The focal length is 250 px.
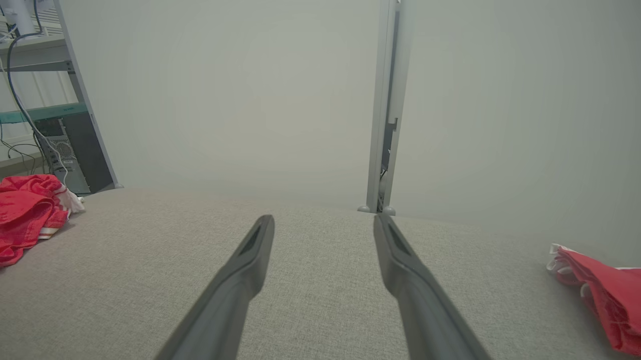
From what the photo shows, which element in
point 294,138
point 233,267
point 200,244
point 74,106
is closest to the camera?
point 233,267

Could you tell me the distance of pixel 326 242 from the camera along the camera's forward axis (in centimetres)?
35.1

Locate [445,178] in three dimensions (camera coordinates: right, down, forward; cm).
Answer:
(34.2, -0.1, 67.4)

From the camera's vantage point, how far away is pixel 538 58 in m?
0.519

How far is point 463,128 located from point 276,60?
1.663ft

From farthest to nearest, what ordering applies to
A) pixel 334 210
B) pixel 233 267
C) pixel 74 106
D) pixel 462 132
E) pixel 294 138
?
pixel 74 106
pixel 294 138
pixel 462 132
pixel 334 210
pixel 233 267

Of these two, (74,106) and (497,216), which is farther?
(74,106)

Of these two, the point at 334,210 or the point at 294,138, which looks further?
the point at 294,138

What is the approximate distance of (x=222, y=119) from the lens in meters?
0.738

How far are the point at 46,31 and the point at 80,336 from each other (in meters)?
1.129

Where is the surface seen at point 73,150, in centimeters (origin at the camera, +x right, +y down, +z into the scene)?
(-115.2, -13.5, 112.4)

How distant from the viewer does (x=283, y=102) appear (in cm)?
68.4

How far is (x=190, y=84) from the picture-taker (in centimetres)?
71.5

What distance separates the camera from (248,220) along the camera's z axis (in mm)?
408

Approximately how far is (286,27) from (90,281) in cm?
62.5

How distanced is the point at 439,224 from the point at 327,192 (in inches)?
15.40

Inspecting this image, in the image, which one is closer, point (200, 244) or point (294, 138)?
point (200, 244)

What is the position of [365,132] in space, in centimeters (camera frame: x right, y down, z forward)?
(12.4, -12.5, 67.1)

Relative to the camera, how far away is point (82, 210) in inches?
17.43

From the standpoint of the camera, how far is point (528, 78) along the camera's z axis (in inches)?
21.20

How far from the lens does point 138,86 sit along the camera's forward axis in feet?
2.458

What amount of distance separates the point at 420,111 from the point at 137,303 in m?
0.653

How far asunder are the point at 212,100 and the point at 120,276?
1.845 feet
